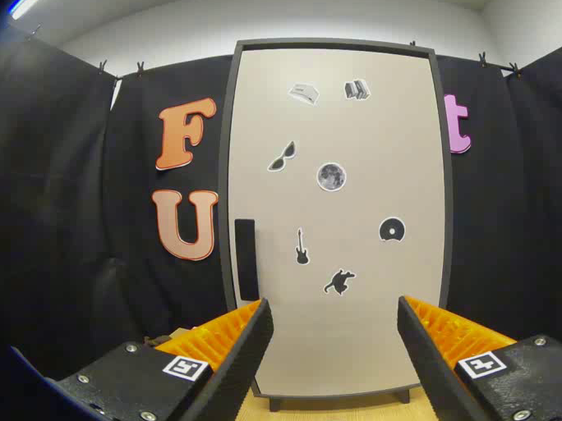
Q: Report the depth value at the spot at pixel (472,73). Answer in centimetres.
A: Approximately 86.3 centimetres.
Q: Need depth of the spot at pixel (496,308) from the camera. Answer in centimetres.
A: It's about 86.7 centimetres away.
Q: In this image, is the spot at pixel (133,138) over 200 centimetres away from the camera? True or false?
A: false
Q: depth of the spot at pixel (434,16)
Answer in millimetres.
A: 871 millimetres or so.
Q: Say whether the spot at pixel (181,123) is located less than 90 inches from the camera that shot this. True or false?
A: true
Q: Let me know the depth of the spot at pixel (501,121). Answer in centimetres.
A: About 82.4 centimetres from the camera.
